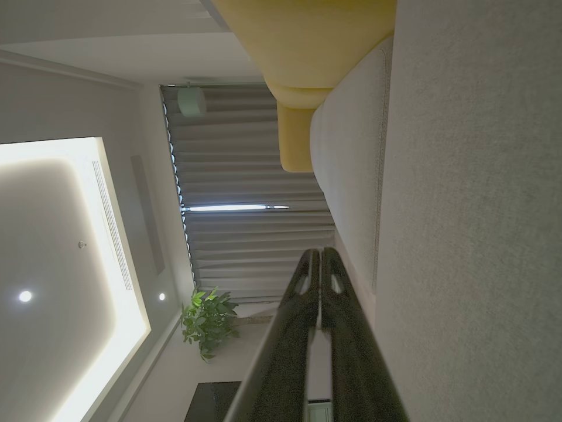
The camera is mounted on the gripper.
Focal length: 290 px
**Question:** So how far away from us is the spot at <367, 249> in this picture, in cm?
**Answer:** 62.2 centimeters

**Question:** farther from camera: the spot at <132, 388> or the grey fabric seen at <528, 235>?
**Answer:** the spot at <132, 388>

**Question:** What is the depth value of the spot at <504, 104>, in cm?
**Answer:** 14.3 centimeters

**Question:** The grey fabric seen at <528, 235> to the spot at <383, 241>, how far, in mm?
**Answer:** 251 millimeters

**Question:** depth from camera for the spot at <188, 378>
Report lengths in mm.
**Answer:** 3040 millimeters

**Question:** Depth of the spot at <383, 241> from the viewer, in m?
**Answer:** 0.374 meters

